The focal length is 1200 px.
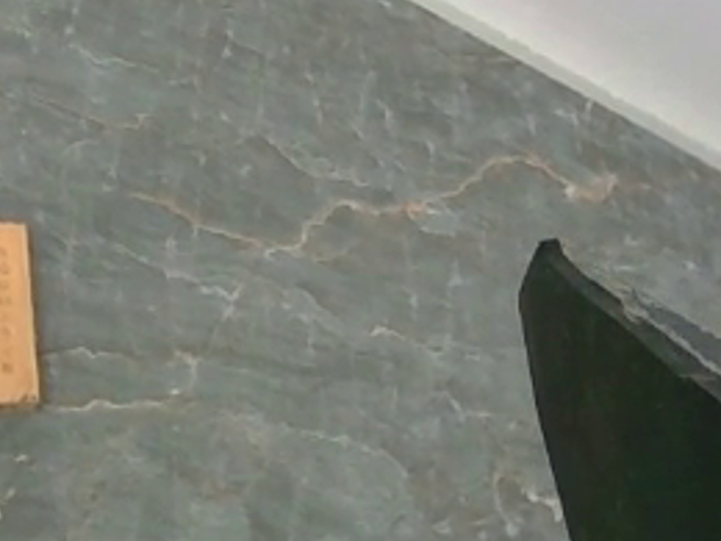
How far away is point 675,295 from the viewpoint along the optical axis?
2.064 ft

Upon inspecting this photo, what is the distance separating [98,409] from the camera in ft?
1.557

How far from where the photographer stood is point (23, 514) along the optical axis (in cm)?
44.7

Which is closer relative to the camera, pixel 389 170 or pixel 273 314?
pixel 273 314

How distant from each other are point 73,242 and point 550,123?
0.884ft

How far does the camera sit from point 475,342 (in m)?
0.565

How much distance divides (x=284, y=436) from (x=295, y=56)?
19.0 centimetres

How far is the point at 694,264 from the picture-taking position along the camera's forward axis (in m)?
0.642

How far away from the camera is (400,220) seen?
0.574 meters

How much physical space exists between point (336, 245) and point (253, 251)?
41 mm

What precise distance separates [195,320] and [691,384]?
0.414 metres

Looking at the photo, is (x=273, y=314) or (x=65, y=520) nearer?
(x=65, y=520)

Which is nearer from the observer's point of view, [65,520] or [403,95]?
[65,520]

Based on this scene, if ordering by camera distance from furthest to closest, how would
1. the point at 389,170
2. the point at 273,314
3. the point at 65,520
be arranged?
the point at 389,170 > the point at 273,314 > the point at 65,520

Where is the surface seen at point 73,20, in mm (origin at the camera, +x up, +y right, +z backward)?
(116, -134, -539)

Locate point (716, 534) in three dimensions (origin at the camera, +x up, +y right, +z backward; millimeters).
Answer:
(-21, 28, -103)

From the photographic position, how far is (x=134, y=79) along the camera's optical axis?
541 millimetres

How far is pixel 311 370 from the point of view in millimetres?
524

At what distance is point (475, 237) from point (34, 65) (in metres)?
0.224

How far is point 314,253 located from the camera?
54.6cm

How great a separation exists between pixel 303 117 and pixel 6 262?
0.171 metres

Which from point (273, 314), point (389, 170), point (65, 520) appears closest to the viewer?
point (65, 520)

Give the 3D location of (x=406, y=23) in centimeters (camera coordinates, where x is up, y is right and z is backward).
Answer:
(12.9, 2.3, -62.5)
